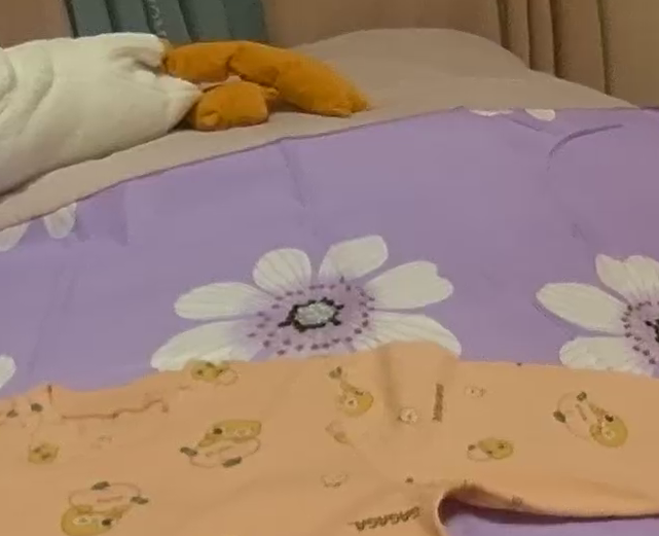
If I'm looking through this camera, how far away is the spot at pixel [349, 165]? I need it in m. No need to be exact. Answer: Approximately 0.69 m.
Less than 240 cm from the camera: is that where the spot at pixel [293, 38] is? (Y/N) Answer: Y
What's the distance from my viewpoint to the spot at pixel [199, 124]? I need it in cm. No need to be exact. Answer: Maybe 86 cm.
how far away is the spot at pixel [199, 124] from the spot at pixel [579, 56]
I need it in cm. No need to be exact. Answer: That's roughly 115 cm.
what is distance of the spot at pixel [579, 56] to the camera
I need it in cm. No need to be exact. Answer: Looks like 153 cm.
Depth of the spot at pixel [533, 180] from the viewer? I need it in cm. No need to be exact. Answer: 67 cm from the camera.
